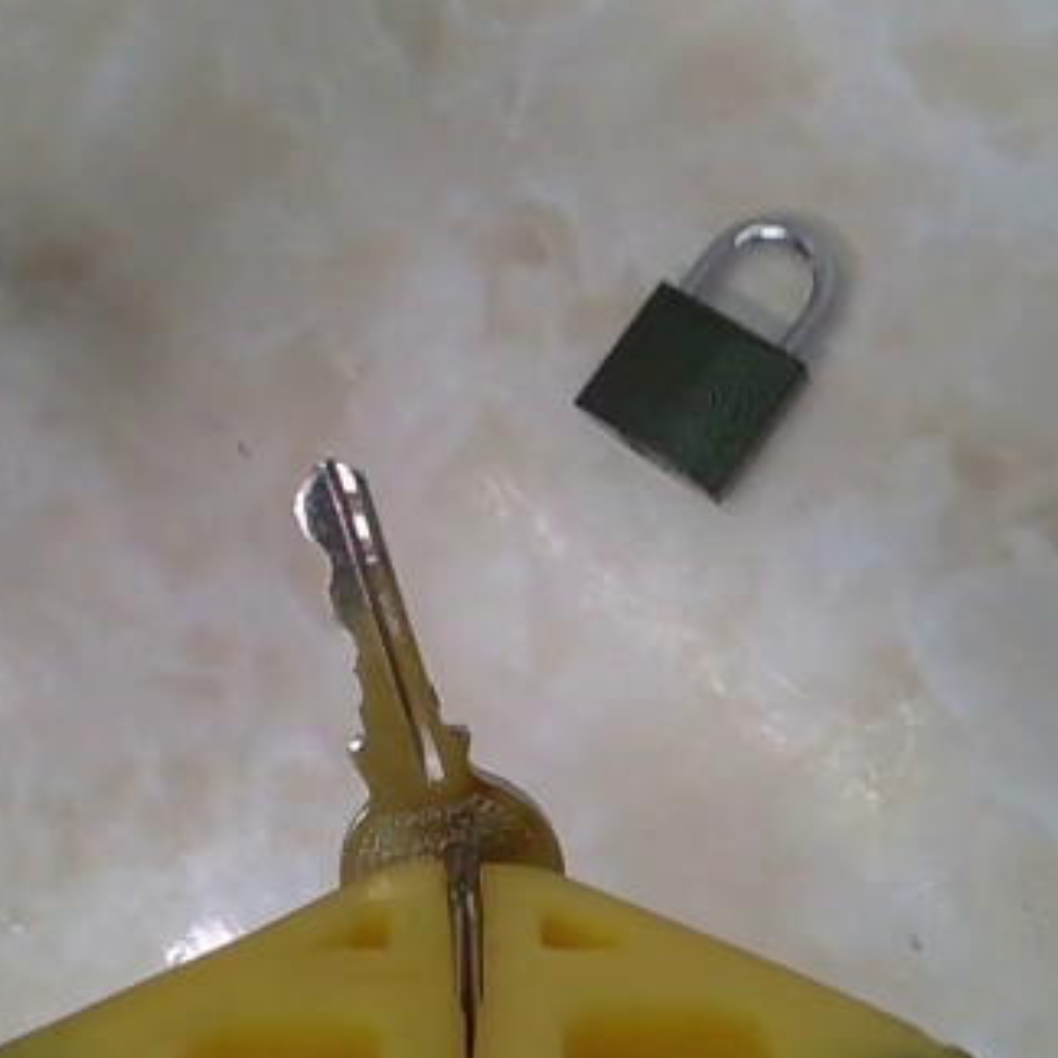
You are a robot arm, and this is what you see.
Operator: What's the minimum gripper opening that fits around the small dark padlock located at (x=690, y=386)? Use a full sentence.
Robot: The real width of the small dark padlock located at (x=690, y=386) is roughly 3.1 cm.
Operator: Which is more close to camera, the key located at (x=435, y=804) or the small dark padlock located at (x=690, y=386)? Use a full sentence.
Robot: Of the key located at (x=435, y=804) and the small dark padlock located at (x=690, y=386), the shallower in depth is the key.
